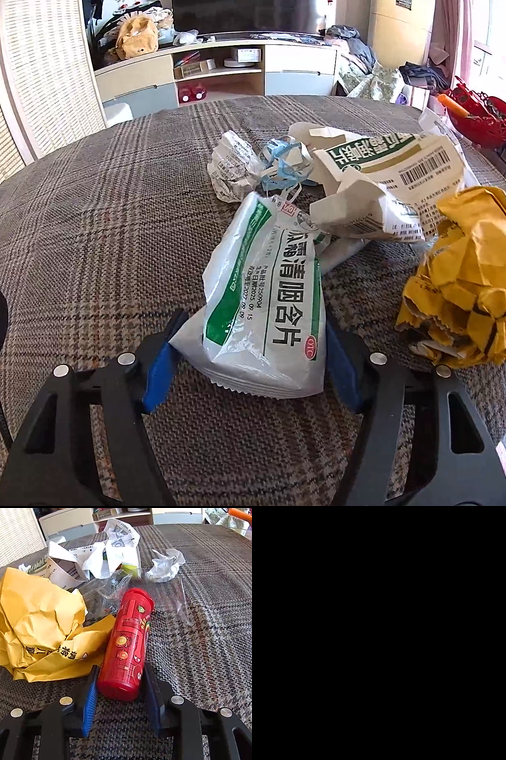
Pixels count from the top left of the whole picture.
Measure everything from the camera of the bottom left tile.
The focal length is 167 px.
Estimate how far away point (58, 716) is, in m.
0.064
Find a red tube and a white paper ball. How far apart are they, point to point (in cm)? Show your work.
Red tube: pixel (127, 641), depth ≈ 10.9 cm
White paper ball: pixel (166, 564), depth ≈ 20.3 cm
Gap in the image plane ≈ 11.0 cm
Depth gap = 20.3 − 10.9 = 9.4 cm
Straight-line distance = √(gap in the image plane² + depth gap²) = √(11.0² + 9.4²) = 14.5 cm
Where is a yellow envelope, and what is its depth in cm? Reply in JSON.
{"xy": [33, 628], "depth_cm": 9.9}
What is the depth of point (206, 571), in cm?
20.3
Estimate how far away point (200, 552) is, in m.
0.244
